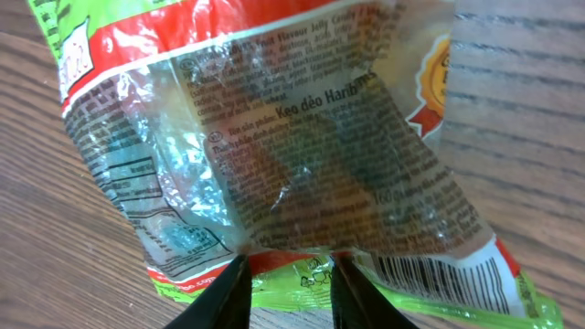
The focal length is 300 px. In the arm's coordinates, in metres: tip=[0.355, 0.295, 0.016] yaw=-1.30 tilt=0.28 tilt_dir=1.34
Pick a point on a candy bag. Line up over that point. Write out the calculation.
Candy bag: at (254, 106)
Going straight down, the gripper lands at: (289, 271)
Offset right in the picture ≈ -0.006 m
Offset up in the picture ≈ 0.053 m
Picture right, in the arm's axes = (cos(yaw), sin(yaw)) = (cos(-1.30), sin(-1.30)) = (0.267, -0.964)
Picture up, in the arm's axes = (-sin(yaw), cos(yaw)) = (0.964, 0.267)
Move = offset right * picture right + offset up * picture up = -0.006 * (0.267, -0.964) + 0.053 * (0.964, 0.267) = (0.049, 0.020) m
New position = tip + move = (0.355, 0.295) + (0.049, 0.020) = (0.404, 0.315) m
Length of the move = sqrt(0.049^2 + 0.020^2) = 0.053 m
Lined up before moving (within 0.02 m)? 0.053 >= 0.02, so no
